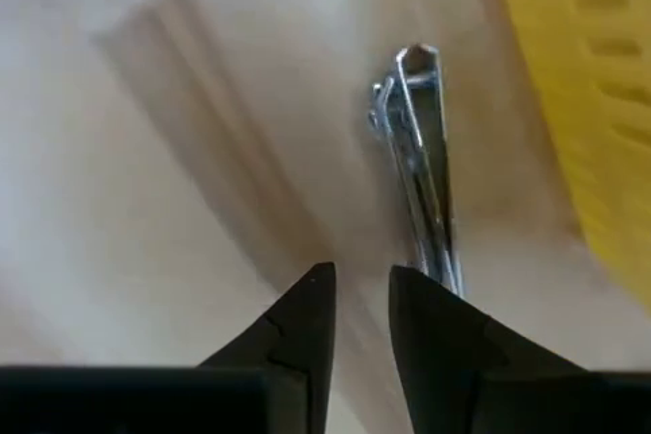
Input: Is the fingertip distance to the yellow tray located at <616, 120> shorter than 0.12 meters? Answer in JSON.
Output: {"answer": true}
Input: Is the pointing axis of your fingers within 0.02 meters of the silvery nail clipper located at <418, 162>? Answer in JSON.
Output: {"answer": false}
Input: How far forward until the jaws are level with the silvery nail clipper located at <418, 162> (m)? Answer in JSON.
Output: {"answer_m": 0.006}
